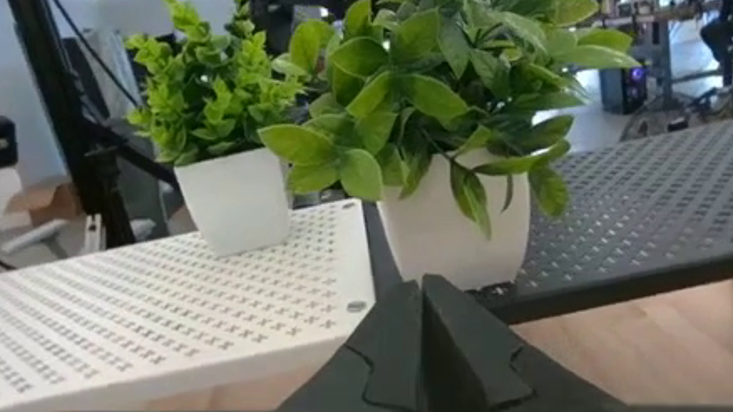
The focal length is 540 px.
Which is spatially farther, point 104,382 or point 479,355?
point 104,382

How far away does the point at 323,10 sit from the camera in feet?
2.291

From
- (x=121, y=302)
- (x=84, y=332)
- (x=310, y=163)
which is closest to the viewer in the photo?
(x=310, y=163)

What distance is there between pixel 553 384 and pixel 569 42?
17.3 cm

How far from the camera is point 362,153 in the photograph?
0.622 ft

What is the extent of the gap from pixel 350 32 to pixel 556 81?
0.106 m

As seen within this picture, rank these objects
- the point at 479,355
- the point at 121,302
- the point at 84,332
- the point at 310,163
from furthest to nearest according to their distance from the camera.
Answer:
the point at 121,302
the point at 84,332
the point at 310,163
the point at 479,355

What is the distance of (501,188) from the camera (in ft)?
0.675

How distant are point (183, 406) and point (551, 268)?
333 millimetres

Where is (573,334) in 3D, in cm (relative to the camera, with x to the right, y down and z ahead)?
(16.7, 10.4, 43.8)

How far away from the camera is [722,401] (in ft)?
1.105

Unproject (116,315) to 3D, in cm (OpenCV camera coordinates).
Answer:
(-14.4, 6.3, 31.4)

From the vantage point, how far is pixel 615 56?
19.8cm

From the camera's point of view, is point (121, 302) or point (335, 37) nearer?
point (335, 37)

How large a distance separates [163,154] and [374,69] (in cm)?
18.2

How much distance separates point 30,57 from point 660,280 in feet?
2.447

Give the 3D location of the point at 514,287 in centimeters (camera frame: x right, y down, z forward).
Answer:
(6.9, 3.8, 25.1)

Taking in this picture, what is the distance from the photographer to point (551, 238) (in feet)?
0.963

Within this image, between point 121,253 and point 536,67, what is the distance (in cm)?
36.0

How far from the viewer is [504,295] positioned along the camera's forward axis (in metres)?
0.245

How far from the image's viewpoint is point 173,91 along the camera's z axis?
0.336 metres

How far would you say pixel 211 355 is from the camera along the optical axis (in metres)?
0.245

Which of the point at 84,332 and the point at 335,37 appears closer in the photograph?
the point at 335,37
